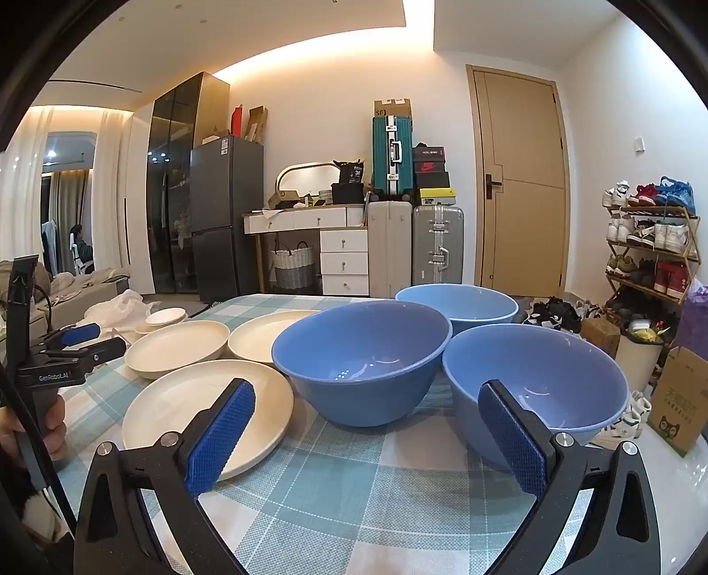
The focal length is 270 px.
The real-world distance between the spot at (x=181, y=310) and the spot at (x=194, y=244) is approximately 200.6cm.
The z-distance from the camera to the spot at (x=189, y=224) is 239.4cm.
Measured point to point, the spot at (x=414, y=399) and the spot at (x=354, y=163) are 221.1cm apart.
